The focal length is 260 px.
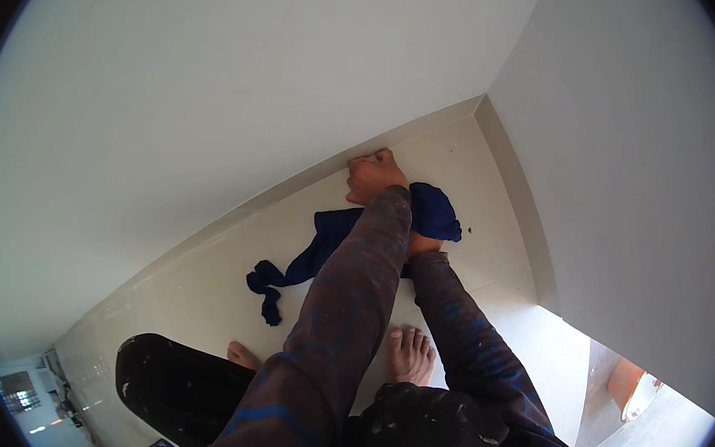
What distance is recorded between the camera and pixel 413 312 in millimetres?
540

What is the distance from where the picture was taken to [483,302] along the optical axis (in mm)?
485

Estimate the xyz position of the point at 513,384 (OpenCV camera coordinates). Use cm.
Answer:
(19.9, 20.8, 24.4)

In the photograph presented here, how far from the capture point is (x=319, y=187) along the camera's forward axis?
20.06 inches

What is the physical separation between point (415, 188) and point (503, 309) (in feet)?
1.059

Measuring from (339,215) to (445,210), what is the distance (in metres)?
0.205

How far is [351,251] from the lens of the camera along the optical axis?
0.282m

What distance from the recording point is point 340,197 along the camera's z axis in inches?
20.02

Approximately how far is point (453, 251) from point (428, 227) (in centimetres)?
9.7

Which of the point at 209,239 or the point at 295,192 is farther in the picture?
the point at 209,239

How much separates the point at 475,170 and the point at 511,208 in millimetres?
112

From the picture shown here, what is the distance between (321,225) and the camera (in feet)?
1.699

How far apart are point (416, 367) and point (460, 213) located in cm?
32.6

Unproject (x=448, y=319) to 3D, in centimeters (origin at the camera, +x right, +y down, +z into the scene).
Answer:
(14.0, 15.0, 36.9)

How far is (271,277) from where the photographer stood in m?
0.543

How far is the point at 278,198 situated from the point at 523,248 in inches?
20.84

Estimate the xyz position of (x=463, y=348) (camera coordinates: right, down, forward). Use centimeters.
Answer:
(15.2, 18.1, 32.4)

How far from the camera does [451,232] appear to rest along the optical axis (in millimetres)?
463

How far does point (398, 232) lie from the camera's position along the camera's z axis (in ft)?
1.107
